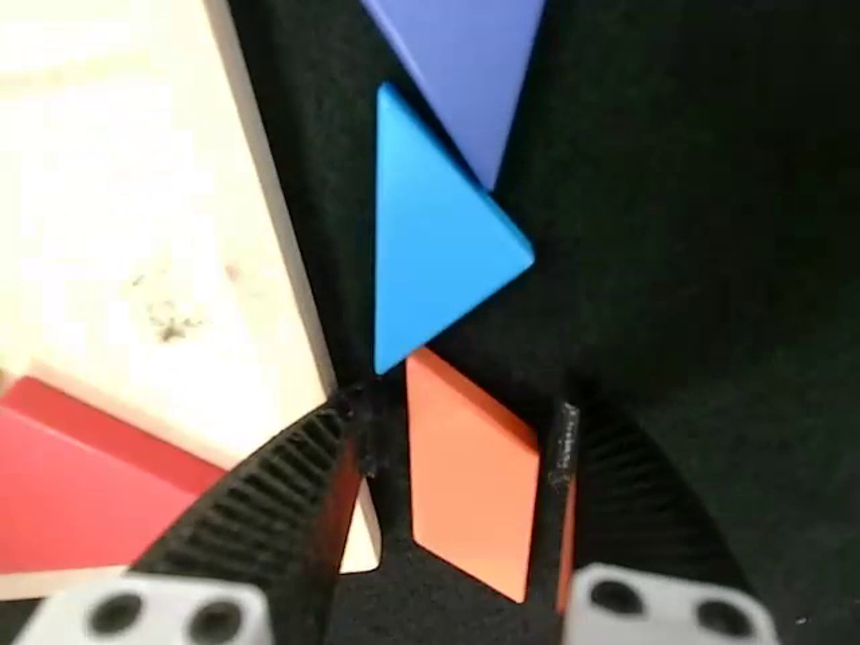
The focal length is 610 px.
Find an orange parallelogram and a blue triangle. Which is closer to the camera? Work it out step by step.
Orange parallelogram: at (472, 496), depth ≈ 12.6 cm
Blue triangle: at (430, 254), depth ≈ 9.5 cm
Compare the depths: 9.5 < 12.6
Closer to the camera: blue triangle
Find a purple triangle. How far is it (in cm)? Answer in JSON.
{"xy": [464, 54], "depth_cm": 8.0}
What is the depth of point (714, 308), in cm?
10.8
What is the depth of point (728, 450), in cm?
12.6
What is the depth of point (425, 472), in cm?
12.5
